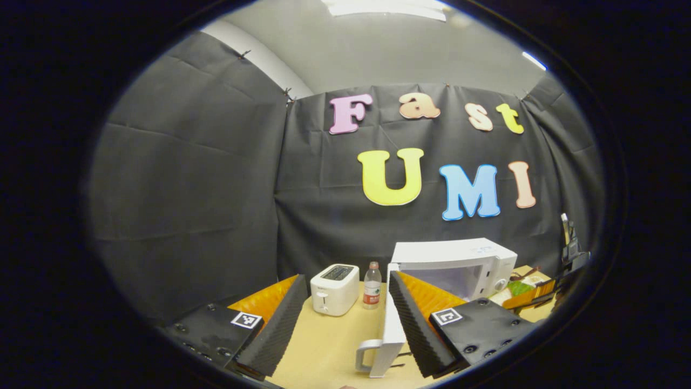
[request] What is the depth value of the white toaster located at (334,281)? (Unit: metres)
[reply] roughly 0.521 metres
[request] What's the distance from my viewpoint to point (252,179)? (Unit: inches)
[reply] roughly 31.0 inches
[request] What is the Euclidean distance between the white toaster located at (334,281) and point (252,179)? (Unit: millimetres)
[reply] roughly 671 millimetres
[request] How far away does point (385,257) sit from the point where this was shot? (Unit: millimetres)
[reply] roughly 814 millimetres
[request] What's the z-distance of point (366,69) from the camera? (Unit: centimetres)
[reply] roughly 177.5 centimetres
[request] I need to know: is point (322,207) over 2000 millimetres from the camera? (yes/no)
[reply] no
